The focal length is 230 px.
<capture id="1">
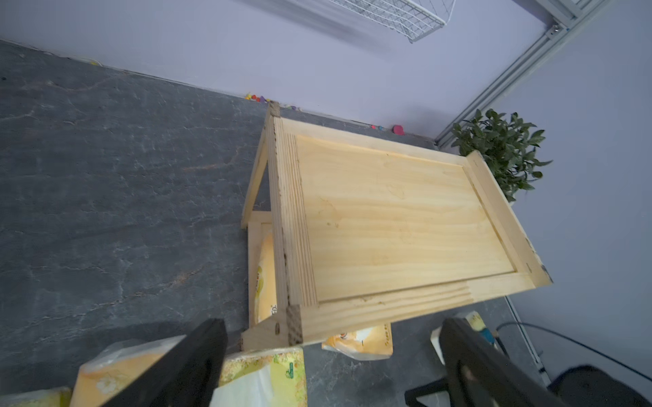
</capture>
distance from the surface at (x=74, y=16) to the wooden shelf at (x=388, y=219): 558 millimetres
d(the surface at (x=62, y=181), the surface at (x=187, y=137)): 167 millimetres
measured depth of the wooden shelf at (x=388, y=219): 217 millimetres
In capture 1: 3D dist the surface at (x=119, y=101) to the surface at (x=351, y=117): 509 millimetres
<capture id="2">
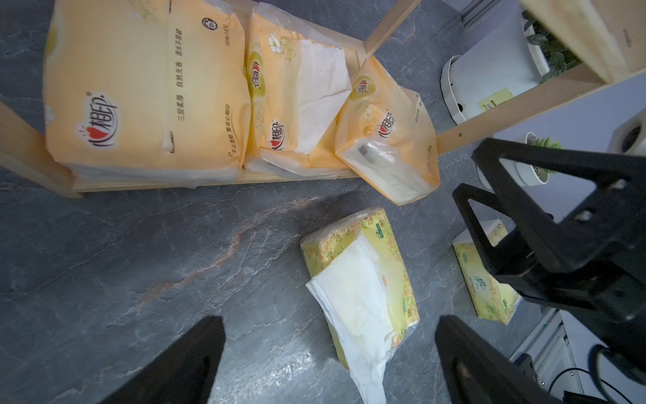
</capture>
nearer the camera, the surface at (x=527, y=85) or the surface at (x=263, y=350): the surface at (x=263, y=350)
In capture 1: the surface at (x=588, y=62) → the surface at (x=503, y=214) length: 531 millimetres
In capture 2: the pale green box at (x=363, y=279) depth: 207 millimetres
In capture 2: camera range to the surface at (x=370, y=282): 210 millimetres
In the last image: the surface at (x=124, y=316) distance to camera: 160 millimetres
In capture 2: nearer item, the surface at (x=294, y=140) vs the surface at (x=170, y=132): the surface at (x=170, y=132)
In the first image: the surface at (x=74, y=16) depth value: 359 millimetres
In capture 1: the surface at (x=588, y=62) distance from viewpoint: 514 millimetres
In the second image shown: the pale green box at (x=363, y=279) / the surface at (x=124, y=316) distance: 184 millimetres
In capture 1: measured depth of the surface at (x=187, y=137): 407 millimetres
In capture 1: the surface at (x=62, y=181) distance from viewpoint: 304 millimetres
